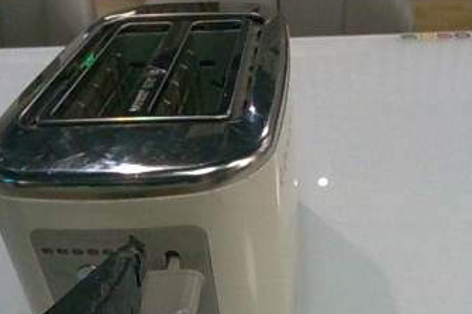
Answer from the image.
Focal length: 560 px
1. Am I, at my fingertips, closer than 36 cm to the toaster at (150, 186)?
Yes
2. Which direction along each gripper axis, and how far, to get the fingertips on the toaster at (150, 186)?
7.6 cm to the left, 7.8 cm down, 12.3 cm forward
